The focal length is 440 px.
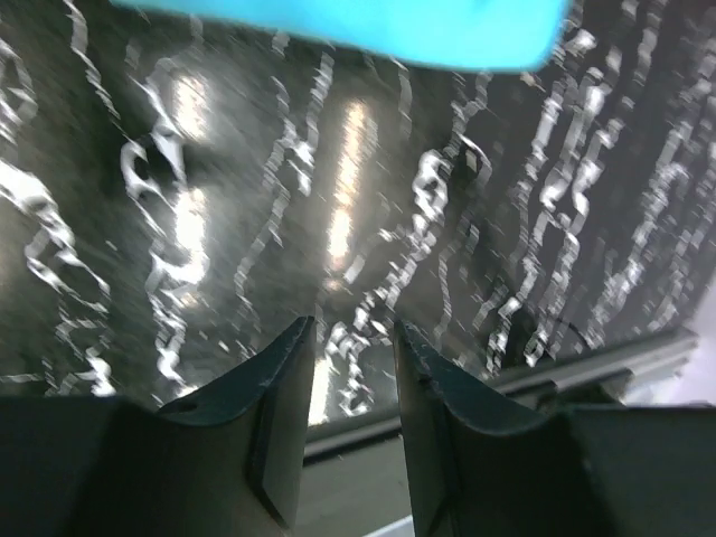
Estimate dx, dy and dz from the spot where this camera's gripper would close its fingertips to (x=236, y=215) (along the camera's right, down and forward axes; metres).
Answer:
(-0.062, -0.049, 0.077)

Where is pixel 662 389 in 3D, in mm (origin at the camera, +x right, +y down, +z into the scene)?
(507, 196, 721)

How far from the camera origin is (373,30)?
187 mm

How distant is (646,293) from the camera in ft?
1.729

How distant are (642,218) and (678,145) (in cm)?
7.5

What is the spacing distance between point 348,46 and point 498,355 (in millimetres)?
307

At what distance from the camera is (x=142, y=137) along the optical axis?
0.621 feet

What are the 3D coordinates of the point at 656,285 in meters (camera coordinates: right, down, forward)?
(0.366, 0.016, 0.533)

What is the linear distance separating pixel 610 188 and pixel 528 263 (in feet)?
0.351

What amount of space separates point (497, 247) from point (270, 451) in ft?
0.971

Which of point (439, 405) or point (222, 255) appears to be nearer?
point (439, 405)

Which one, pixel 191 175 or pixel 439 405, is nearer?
pixel 439 405

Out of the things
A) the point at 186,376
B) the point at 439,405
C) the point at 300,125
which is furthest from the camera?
the point at 186,376

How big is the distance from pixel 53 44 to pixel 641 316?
2.060 feet

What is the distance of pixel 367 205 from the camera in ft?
0.869

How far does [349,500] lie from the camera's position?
0.385 m

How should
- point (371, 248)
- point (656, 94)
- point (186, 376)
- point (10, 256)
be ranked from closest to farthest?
point (10, 256) → point (186, 376) → point (371, 248) → point (656, 94)

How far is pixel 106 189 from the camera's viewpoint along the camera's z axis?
0.626 ft

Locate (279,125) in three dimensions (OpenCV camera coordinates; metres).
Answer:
(-0.040, -0.073, 0.217)

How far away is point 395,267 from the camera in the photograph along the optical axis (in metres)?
0.298

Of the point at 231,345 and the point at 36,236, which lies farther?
the point at 231,345

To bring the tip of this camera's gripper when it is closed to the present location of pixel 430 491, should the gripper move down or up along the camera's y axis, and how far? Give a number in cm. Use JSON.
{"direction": "down", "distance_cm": 2.5}

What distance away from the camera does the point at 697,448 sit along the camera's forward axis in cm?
3.2

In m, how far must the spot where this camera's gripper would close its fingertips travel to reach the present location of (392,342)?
0.185

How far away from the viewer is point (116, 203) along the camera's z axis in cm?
19.5

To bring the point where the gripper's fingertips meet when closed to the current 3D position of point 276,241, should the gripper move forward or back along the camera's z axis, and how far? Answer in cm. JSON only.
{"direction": "forward", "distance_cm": 9.5}

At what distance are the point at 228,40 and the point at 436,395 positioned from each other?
180mm
